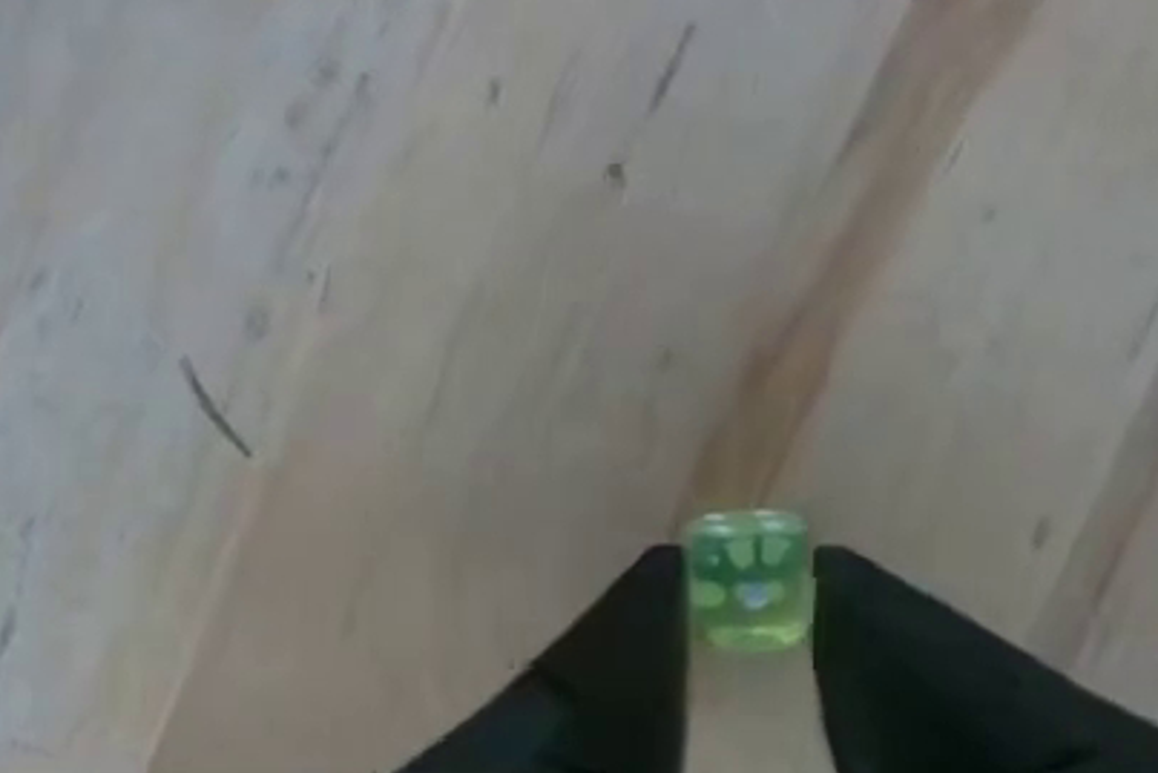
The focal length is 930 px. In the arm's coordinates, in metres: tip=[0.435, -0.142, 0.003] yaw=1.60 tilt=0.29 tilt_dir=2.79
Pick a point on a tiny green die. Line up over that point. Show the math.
Tiny green die: at (745, 573)
Spot straight below the gripper: (746, 576)
Error right in the image ≈ 0.000 m
Error up in the image ≈ 0.001 m
Image right, in the arm's axes = (cos(yaw), sin(yaw)) = (cos(1.60), sin(1.60)) = (-0.029, 1.000)
Image up, in the arm's axes = (-sin(yaw), cos(yaw)) = (-1.000, -0.029)
Move = error right × image right + error up × image up = 0.000 × (-0.029, 1.000) + 0.001 × (-1.000, -0.029) = (-0.001, 0.000) m
Goal = tip + move = (0.435, -0.142) + (-0.001, 0.000) = (0.434, -0.142) m
Length of the move = √((-0.001)² + 0.000²) = 0.001 m
Lined up before moving (within 0.02 m)? 0.001 < 0.02, so yes
